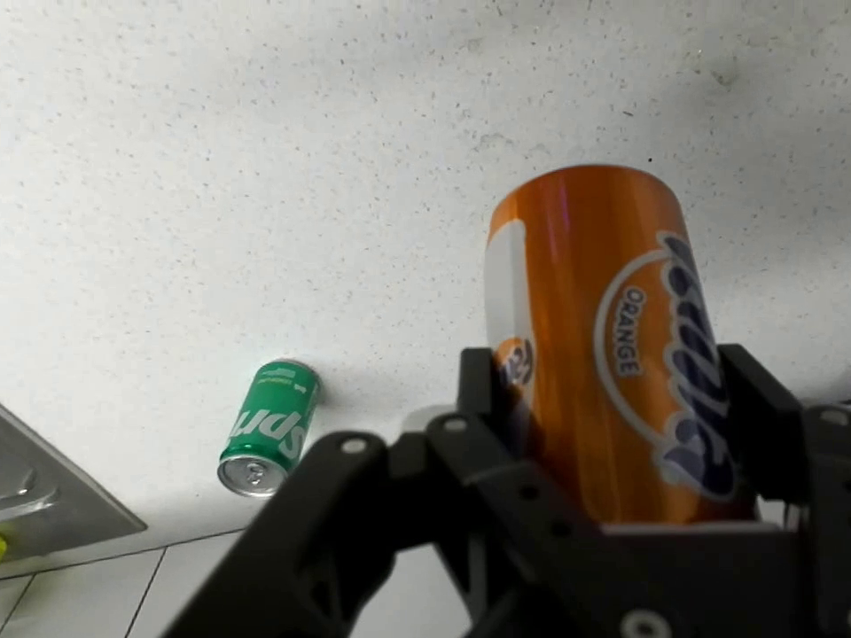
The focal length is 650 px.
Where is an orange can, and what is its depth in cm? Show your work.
Pixel: (593, 292)
Endpoints: (506, 380), (710, 328)
Span in the image = √((710 − 506)² + (380 − 328)²) = 211 px
True span ≈ 4.8 cm
Depth = focal length × true span / span in the image = 650 × 4.8 / 211 = 14.8 cm
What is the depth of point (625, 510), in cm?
11.8
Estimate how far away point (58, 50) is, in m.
0.389
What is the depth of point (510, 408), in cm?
14.1
